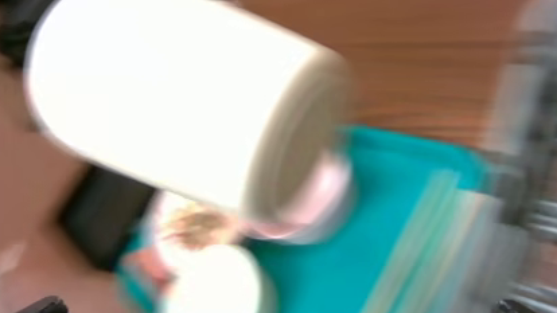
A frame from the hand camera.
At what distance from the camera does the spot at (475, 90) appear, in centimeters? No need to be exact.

42

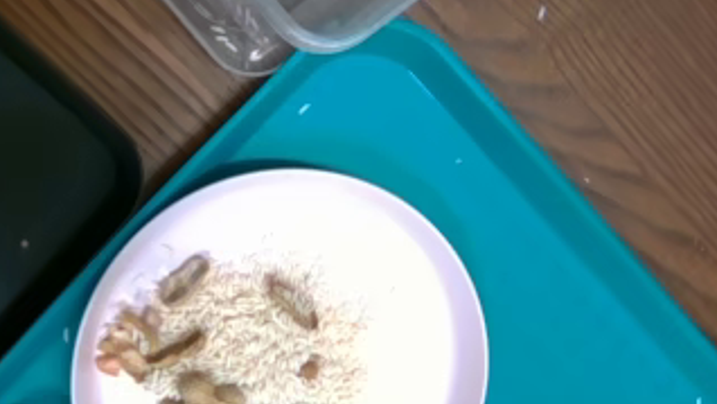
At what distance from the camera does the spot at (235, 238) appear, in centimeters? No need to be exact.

32

